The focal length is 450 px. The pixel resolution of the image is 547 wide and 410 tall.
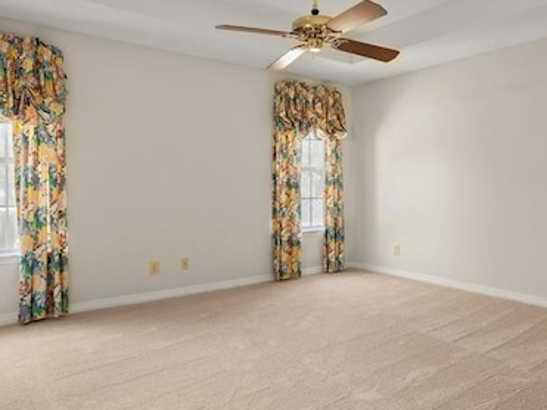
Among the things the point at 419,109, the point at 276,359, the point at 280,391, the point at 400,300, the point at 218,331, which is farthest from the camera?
the point at 419,109

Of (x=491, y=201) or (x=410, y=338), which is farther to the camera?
(x=491, y=201)

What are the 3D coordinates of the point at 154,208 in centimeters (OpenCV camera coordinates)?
(-118, 3, 461)

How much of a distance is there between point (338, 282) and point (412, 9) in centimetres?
300

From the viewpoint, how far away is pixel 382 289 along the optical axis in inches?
191

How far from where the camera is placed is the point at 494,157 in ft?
14.7

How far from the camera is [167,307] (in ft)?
14.3

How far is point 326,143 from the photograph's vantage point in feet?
19.2

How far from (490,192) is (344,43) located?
267cm

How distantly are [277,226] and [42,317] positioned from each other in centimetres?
251

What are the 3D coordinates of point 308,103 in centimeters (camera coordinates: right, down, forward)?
(45, -125, 552)

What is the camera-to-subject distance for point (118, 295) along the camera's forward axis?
444 centimetres

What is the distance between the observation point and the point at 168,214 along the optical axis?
185 inches

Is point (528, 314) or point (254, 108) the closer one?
point (528, 314)

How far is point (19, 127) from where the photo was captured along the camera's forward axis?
12.7 ft

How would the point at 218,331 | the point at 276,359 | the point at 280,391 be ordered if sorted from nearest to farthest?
the point at 280,391 → the point at 276,359 → the point at 218,331

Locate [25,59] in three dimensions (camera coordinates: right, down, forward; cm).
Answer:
(-203, -120, 384)

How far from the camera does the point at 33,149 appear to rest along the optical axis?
392 cm

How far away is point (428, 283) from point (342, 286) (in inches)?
39.1

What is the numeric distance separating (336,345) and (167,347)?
1.21 m

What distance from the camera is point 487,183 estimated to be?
15.0 feet

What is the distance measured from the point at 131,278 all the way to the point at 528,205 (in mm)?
3902

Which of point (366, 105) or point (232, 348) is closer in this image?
point (232, 348)
